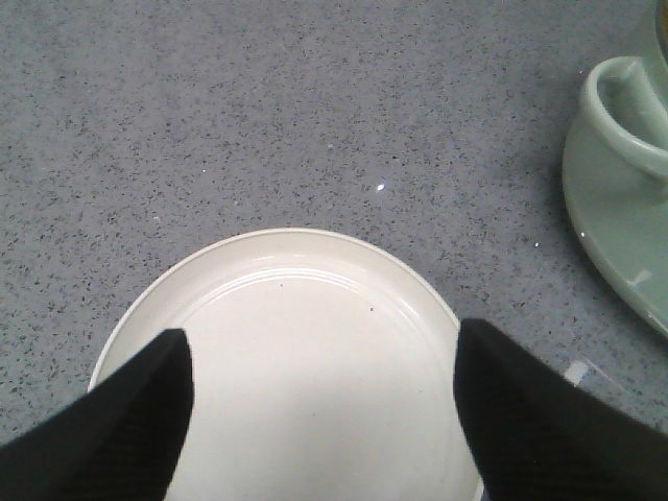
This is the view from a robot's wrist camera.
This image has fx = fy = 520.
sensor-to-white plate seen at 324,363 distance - 28.8 centimeters
